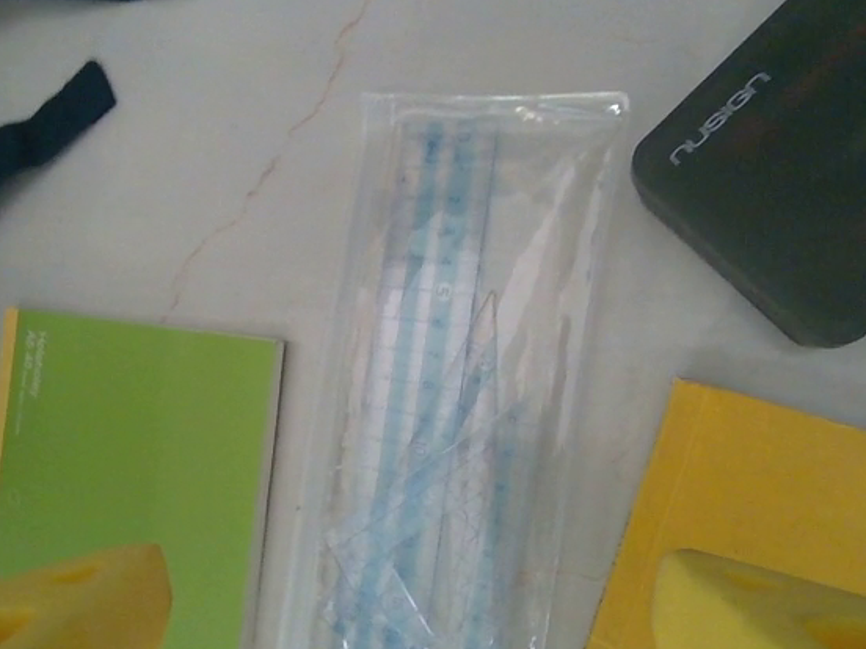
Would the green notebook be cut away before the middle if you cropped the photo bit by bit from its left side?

yes

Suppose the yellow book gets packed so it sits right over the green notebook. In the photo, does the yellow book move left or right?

left

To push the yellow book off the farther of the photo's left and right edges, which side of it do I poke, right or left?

right

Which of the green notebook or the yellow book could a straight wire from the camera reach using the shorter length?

the yellow book

